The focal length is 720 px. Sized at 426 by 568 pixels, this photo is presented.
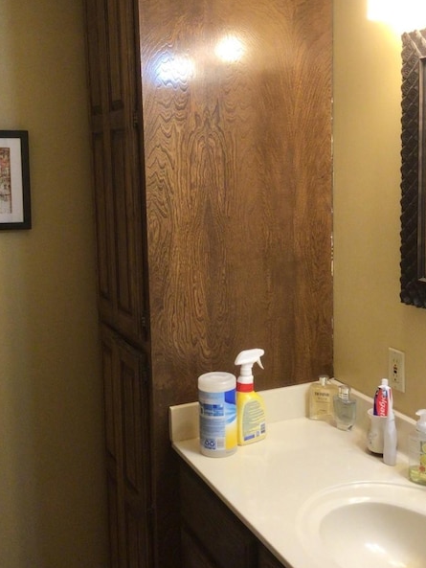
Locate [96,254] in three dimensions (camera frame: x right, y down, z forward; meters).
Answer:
(-0.40, -0.10, 2.46)

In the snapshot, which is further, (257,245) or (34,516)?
(34,516)

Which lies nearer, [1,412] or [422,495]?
[422,495]

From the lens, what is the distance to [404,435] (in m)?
1.83

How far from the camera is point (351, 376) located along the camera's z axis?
2.09 metres

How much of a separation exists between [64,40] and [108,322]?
95 centimetres

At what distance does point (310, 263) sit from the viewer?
210 cm

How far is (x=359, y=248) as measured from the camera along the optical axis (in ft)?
6.55

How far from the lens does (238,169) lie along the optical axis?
1971 mm

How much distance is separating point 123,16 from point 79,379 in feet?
4.09

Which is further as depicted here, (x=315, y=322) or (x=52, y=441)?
(x=52, y=441)

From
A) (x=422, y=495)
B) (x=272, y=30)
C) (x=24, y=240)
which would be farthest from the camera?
(x=24, y=240)

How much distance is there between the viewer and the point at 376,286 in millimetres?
1936

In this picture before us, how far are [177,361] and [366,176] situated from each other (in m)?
0.72

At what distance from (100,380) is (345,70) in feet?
4.39

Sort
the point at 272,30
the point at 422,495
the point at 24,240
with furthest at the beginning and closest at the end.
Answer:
the point at 24,240 > the point at 272,30 > the point at 422,495

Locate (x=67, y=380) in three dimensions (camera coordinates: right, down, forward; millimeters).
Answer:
(-506, 335, 2534)

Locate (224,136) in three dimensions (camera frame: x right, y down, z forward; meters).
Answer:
(0.03, -0.40, 1.94)

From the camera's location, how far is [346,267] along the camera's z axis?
81.6 inches

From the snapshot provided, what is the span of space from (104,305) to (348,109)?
1.01 meters

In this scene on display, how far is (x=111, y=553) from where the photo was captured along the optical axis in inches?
102

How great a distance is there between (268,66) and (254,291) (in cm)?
63

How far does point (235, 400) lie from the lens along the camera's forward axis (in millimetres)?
1855
